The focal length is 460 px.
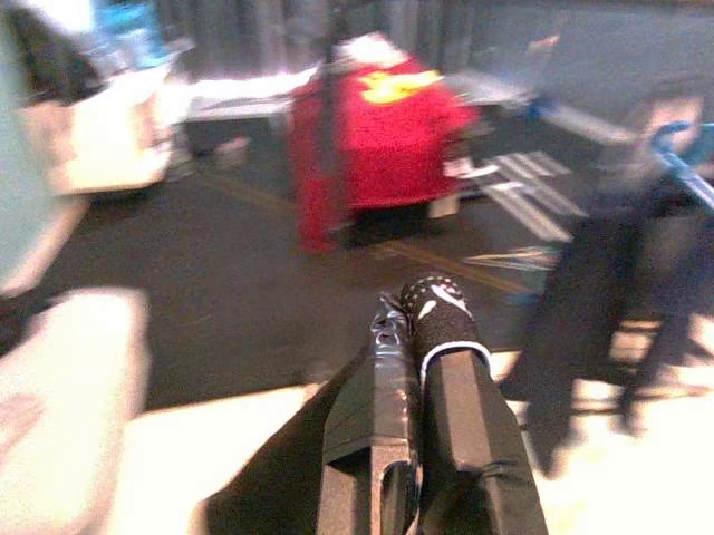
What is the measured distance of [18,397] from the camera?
64.3 cm

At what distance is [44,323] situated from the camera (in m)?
0.783

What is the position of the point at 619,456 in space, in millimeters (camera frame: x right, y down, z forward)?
(550, 408, 953)

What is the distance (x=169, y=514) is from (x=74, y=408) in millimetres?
333

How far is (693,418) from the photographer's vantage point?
103.2 centimetres

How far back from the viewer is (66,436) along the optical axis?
0.603 metres

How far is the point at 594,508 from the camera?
0.860m

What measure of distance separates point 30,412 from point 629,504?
3.419ft

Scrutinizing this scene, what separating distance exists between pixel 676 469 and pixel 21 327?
4.205ft

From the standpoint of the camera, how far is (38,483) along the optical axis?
0.546m

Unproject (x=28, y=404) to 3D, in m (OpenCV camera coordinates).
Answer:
(-0.472, 0.197, 0.634)

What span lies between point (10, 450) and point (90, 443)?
8.8 centimetres

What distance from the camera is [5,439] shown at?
58.3cm

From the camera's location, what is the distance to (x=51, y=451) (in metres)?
0.581
